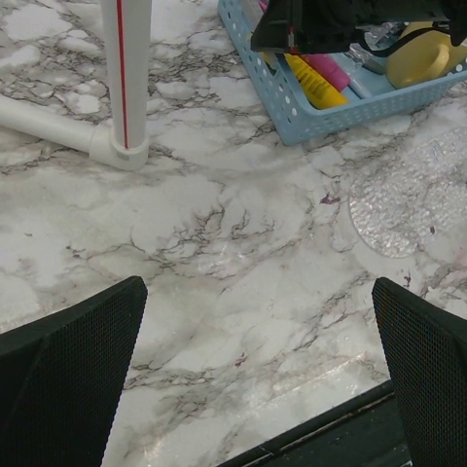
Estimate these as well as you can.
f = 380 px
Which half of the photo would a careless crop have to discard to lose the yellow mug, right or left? Right.
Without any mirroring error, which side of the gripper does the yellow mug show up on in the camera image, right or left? Right.
